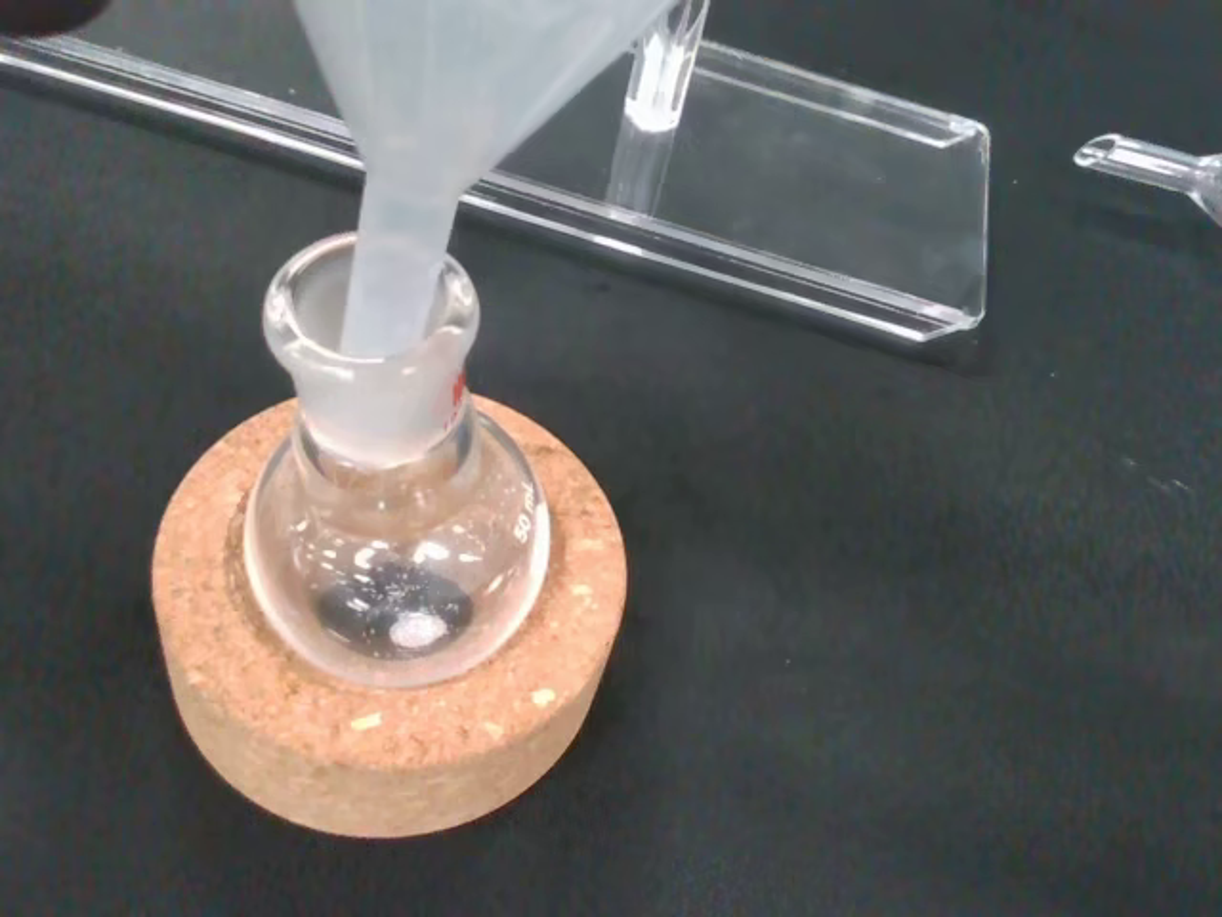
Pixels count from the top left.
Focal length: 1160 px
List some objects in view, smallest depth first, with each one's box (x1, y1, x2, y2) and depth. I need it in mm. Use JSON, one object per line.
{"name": "clear glass tube", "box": [244, 235, 550, 688], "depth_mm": 175}
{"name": "clear acrylic stand", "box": [0, 0, 989, 342], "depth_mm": 320}
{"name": "clear glass tube", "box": [1075, 134, 1222, 225], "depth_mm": 355}

